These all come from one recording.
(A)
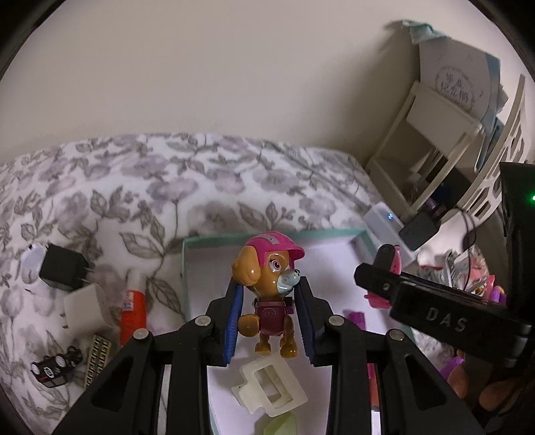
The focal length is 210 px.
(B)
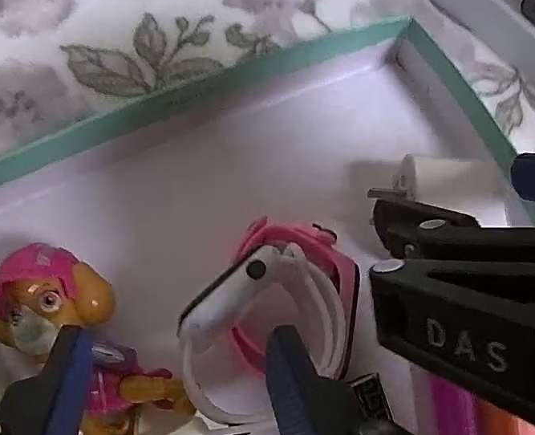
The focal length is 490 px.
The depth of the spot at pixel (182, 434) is 13.9 centimeters.
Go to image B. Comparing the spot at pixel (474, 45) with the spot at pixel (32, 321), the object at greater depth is the spot at pixel (474, 45).
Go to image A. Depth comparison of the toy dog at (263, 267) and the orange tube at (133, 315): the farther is the orange tube.
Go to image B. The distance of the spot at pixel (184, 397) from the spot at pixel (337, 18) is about 20.4 centimeters.
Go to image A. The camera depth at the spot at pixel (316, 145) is 45.5 centimeters.
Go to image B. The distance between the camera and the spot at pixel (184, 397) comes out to 15.8 centimeters.
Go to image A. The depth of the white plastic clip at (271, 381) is 12.7 centimeters.
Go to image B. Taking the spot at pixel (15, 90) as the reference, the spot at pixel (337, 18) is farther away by 3.9 centimeters.
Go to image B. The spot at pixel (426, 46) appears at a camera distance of 21.9 centimeters.
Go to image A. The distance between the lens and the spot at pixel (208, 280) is 19.1 centimeters.
